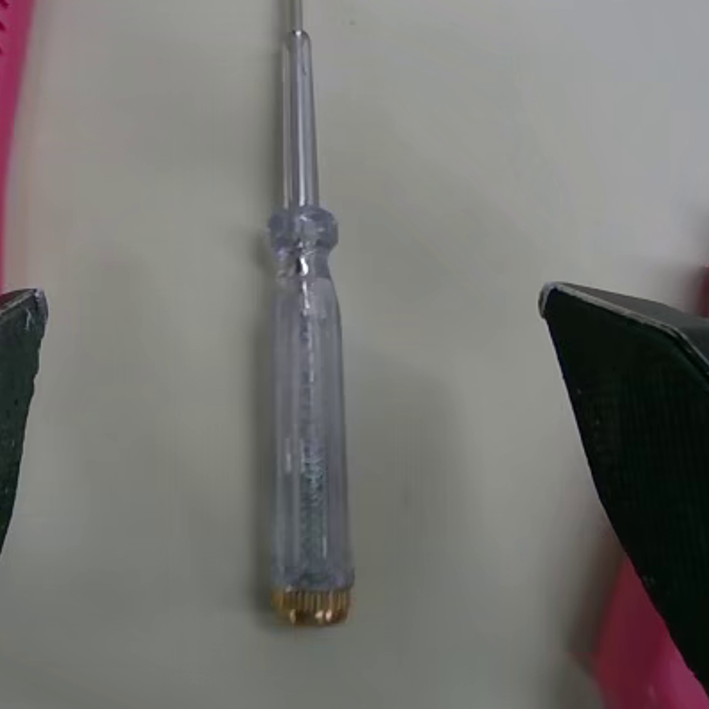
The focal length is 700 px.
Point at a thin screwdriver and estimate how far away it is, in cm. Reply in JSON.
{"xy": [312, 570], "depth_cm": 11.4}
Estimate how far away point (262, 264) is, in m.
0.13
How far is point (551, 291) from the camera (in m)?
0.10
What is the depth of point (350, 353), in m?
0.13
